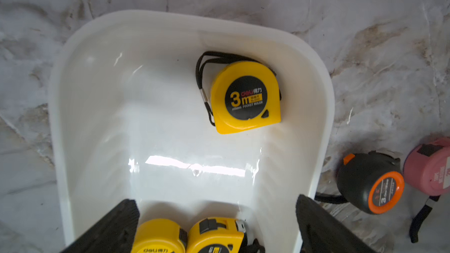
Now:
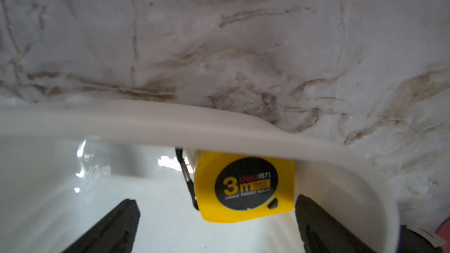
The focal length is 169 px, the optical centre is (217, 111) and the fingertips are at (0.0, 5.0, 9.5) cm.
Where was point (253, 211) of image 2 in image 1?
[252, 120]
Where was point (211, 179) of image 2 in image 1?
[222, 94]
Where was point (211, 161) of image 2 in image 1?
[221, 80]
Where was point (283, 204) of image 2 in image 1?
[272, 114]
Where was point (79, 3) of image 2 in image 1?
out of view
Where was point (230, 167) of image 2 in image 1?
[234, 83]
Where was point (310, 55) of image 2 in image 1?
[286, 14]
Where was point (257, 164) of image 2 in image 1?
[252, 81]
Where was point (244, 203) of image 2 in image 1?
[245, 113]
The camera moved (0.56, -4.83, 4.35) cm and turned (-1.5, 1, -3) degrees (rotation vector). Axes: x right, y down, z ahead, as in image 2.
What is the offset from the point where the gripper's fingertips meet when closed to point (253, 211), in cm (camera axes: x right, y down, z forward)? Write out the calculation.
Match in image 1: (252, 120)
Lens distortion: small
Without the rotation = (252, 120) rotated by (1.5, -1, 3) degrees = (248, 117)
Parallax in y = 117 - 211 = -94 px
Pixels from centre = 117 - 111 = 6 px
Depth = (focal length * move down - pixels from centre * move ahead) / parallax = (169 * (-4.83) - 6 * 4.35) / (-94) = (-816.27 - 26.1) / (-94) = -842.37 / (-94) = 9.0 cm
Right of the camera ≈ 1.9 cm
Down from the camera ≈ 5.0 cm
Offset = (right, down, depth) - fingertips = (1.9, 5.0, 9.0) - (0.0, 5.0, 9.5) = (1.9, 0.0, -0.5) cm
Between the fingers? yes
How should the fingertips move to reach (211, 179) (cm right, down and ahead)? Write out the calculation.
Match in image 1: (222, 94)
Lens distortion: small
Without the rotation = (222, 94) rotated by (1.5, -1, 3) degrees = (220, 90)
Parallax in y = 90 - 179 = -89 px
Pixels from centre = 90 - 111 = -21 px
Depth = (focal length * move down - pixels from centre * move ahead) / parallax = (169 * (-4.83) - (-21) * 4.35) / (-89) = (-816.27 - (-91.35)) / (-89) = -724.92 / (-89) = 8.1 cm
Right of the camera ≈ -0.3 cm
Down from the camera ≈ 3.1 cm
Offset = (right, down, depth) - fingertips = (-0.3, 3.1, 8.1) - (0.0, 5.0, 9.5) = (-0.3, -1.9, -1.4) cm
Between the fingers? no
